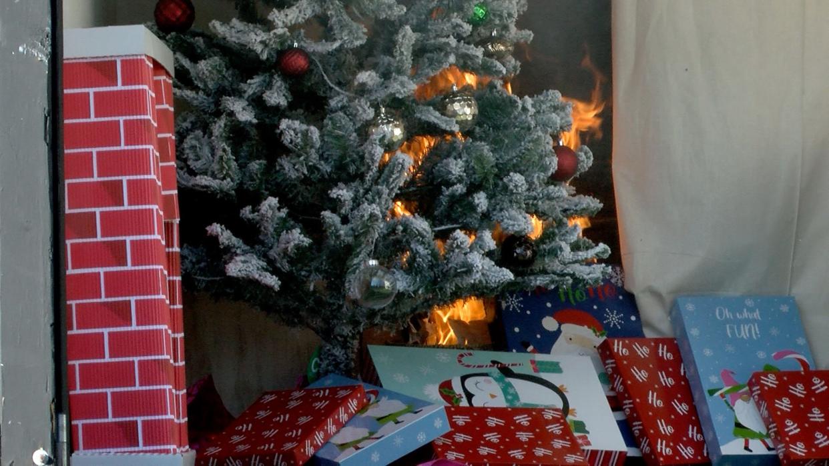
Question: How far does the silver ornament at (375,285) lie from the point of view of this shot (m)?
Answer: I'd estimate 2.31 meters.

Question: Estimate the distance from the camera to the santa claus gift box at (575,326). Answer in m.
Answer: That's 2.90 meters.

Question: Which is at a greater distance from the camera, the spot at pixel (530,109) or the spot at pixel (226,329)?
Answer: The more distant is the spot at pixel (226,329).

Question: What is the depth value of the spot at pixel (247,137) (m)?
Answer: It's about 2.49 meters away.

